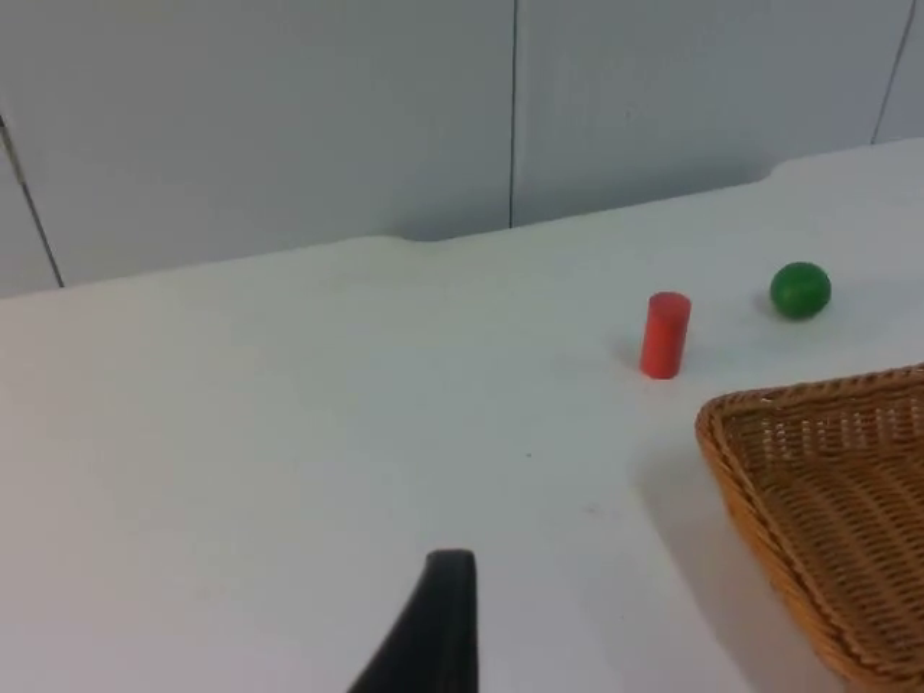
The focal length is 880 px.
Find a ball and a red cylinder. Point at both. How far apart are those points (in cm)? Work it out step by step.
Ball: pixel (800, 288), depth ≈ 70.0 cm
Red cylinder: pixel (669, 306), depth ≈ 64.0 cm
Offset across the image ≈ 11.7 cm
Depth offset = 70.0 − 64.0 = 6.0 cm
Total distance = √(offset across the image² + depth offset²) = √(11.7² + 6.0²) = 13.1 cm
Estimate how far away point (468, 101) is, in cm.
78.0
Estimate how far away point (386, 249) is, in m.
0.816
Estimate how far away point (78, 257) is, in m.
0.769
